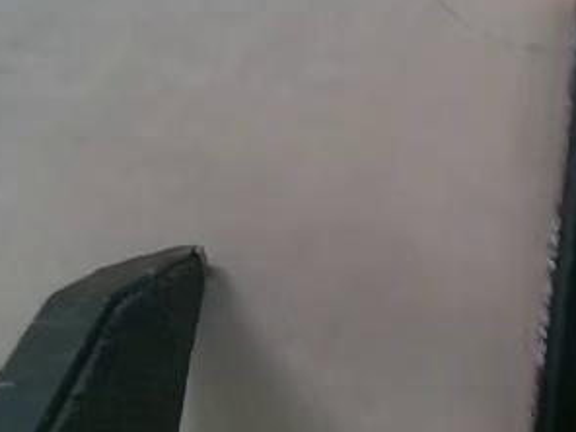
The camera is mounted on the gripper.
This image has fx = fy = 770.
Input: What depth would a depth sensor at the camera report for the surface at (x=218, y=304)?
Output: 0.102m
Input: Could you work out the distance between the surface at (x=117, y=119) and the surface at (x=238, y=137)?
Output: 0.016m
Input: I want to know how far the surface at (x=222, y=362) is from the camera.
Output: 0.101m
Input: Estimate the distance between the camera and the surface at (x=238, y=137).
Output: 0.105m
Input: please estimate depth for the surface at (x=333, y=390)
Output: 0.099m
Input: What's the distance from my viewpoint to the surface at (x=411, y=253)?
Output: 0.101m
